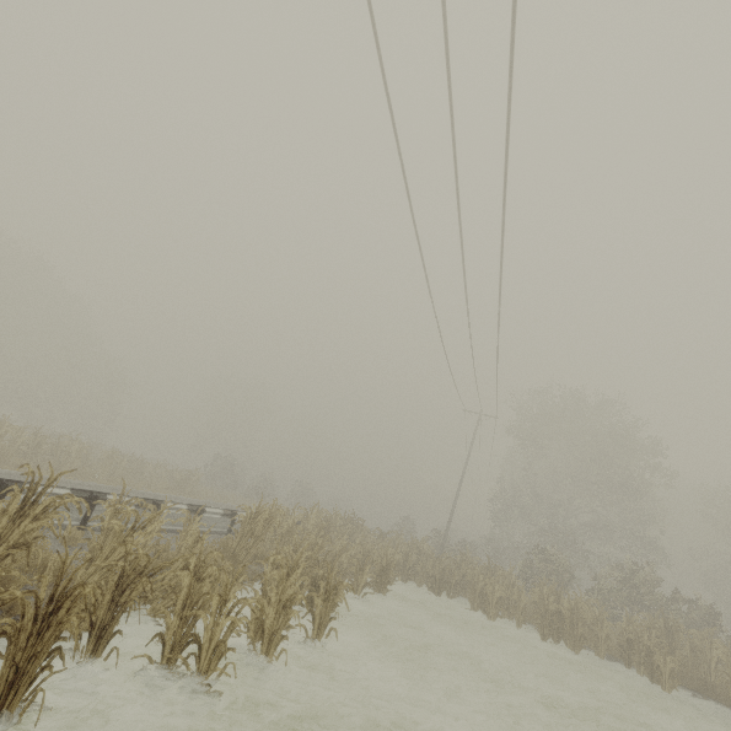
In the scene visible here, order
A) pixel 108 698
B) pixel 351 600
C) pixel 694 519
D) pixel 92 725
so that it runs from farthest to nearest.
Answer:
pixel 694 519 → pixel 351 600 → pixel 108 698 → pixel 92 725

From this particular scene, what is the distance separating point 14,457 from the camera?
1668 cm

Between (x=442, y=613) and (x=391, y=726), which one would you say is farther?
(x=442, y=613)

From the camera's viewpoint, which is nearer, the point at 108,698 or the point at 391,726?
the point at 108,698

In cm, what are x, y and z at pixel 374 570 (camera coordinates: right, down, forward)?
(29, 716, 1387)

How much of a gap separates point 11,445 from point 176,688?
1671 cm

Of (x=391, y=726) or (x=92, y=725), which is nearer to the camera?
(x=92, y=725)

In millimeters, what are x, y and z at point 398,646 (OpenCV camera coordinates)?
(873, 7461, 10586)

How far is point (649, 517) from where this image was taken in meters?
28.6

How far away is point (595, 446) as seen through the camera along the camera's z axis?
3218 centimetres

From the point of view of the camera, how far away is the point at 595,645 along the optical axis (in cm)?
1380

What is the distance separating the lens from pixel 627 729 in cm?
942

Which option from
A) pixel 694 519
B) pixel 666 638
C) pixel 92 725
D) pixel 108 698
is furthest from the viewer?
pixel 694 519

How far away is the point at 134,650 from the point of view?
20.3 feet

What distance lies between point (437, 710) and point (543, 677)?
5.78 m

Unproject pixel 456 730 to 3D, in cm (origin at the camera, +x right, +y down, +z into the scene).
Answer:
(158, 635, 699)

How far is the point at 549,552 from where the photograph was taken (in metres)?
21.9

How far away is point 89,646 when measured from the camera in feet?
15.7
